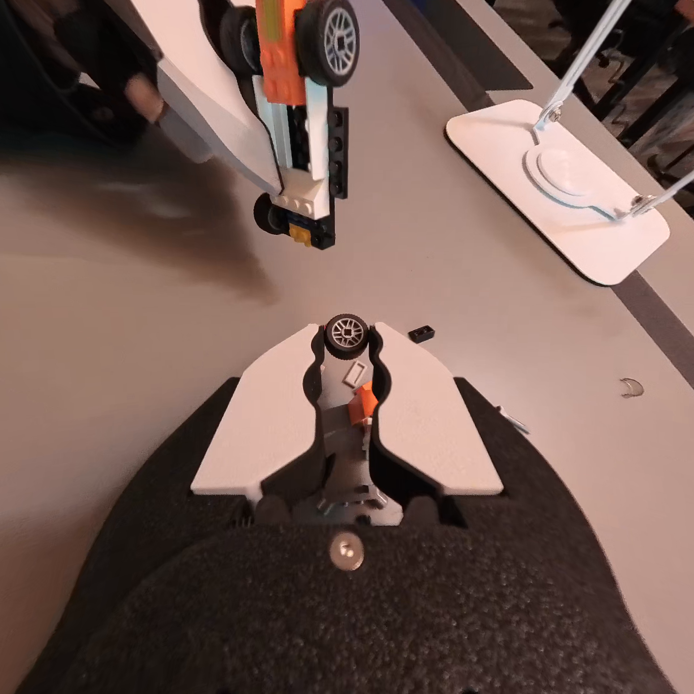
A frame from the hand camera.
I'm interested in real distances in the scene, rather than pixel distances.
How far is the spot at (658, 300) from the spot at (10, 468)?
0.462 m
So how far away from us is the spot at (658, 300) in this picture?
0.264 m
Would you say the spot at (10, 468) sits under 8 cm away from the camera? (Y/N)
N
